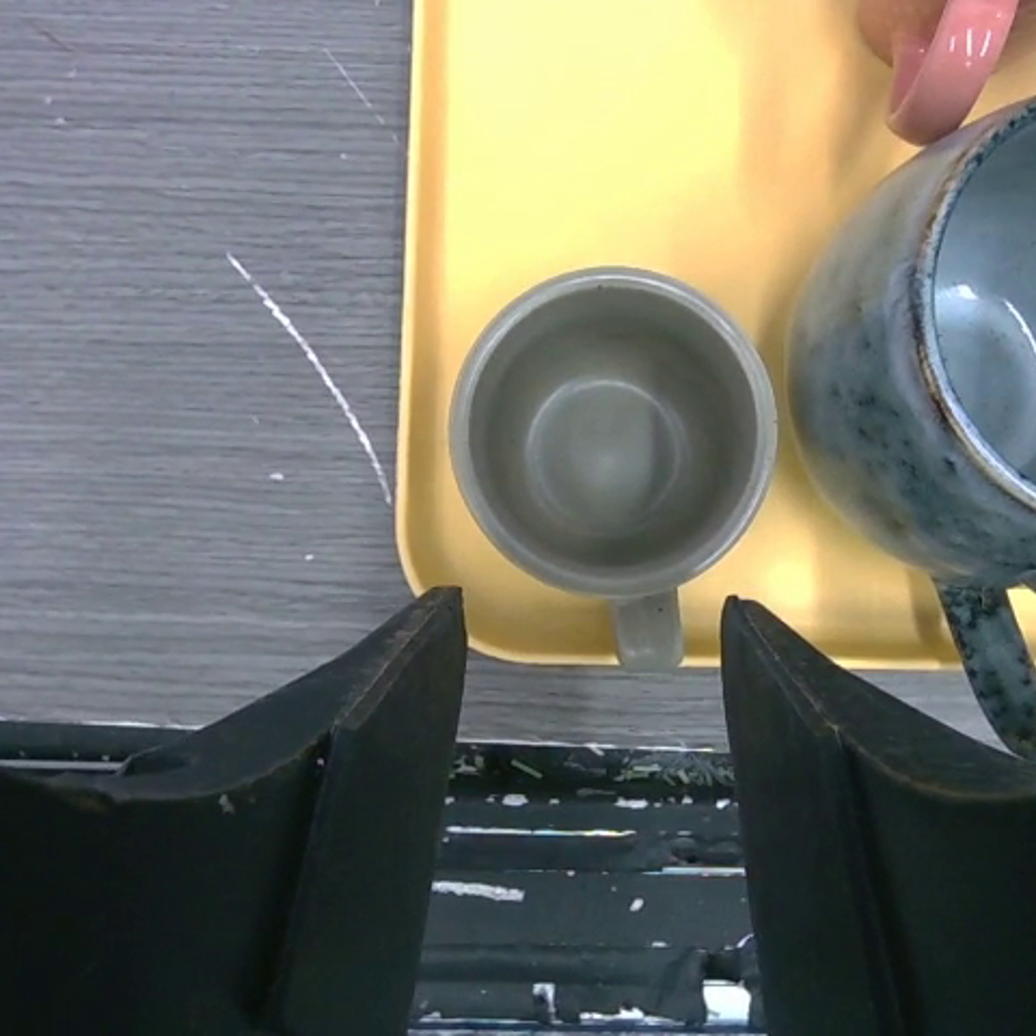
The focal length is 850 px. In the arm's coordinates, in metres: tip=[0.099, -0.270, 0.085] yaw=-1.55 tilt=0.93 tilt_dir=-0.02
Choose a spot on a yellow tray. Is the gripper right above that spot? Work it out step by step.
Yellow tray: at (689, 139)
Where the gripper would land: (574, 598)
Gap right in the image: about 0.030 m
Gap up in the image: about 0.122 m
Image right, in the arm's axes = (cos(yaw), sin(yaw)) = (cos(-1.55), sin(-1.55)) = (0.021, -1.000)
Image up, in the arm's axes = (-sin(yaw), cos(yaw)) = (1.000, 0.021)
Move = gap right * image right + gap up * image up = 0.030 * (0.021, -1.000) + 0.122 * (1.000, 0.021) = (0.123, -0.027) m
Goal = tip + move = (0.099, -0.270) + (0.123, -0.027) = (0.222, -0.297) m
Distance to move = sqrt(0.123^2 + (-0.027)^2) = 0.126 m
Lined up (within 0.02 m)? 0.126 >= 0.02, so no
